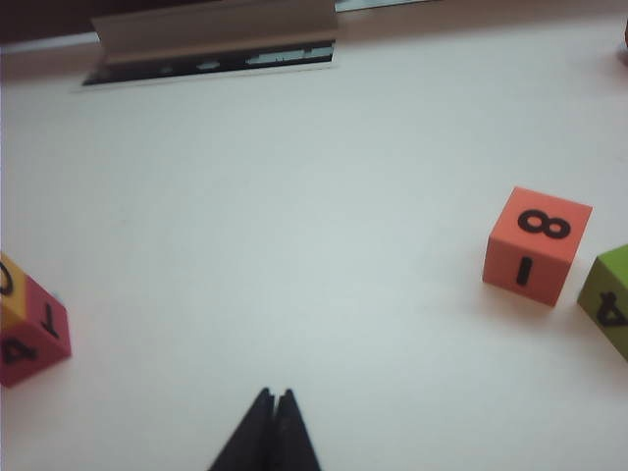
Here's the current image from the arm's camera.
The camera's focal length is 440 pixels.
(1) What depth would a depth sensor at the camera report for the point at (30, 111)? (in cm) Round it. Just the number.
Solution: 63
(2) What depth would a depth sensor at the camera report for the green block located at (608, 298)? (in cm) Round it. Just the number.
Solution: 27
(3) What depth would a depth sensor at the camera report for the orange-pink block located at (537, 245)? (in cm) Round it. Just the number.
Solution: 28
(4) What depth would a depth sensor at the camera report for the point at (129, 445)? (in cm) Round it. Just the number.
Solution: 30
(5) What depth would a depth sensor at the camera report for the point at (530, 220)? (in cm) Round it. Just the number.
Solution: 30
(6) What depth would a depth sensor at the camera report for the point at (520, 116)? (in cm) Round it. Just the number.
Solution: 44
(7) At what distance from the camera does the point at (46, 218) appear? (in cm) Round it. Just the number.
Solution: 47
